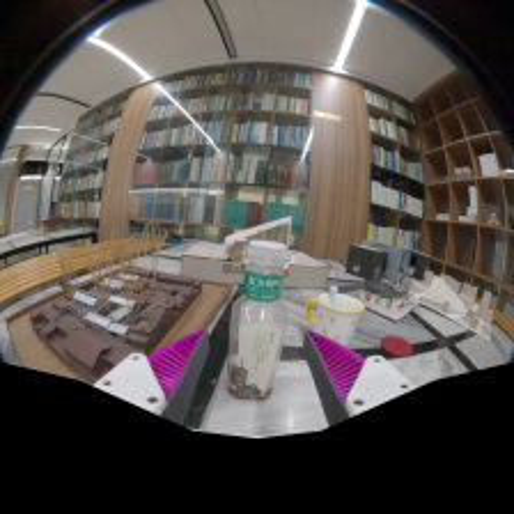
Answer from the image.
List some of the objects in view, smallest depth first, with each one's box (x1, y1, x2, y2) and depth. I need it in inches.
1. clear plastic bottle: [227, 241, 287, 399]; 7.7 in
2. white yellow mug: [305, 294, 365, 346]; 13.1 in
3. red round coaster: [381, 335, 413, 358]; 13.3 in
4. white architectural model: [358, 289, 418, 321]; 20.0 in
5. white architectural model: [225, 216, 291, 262]; 26.8 in
6. glass bookcase: [128, 64, 312, 248]; 81.7 in

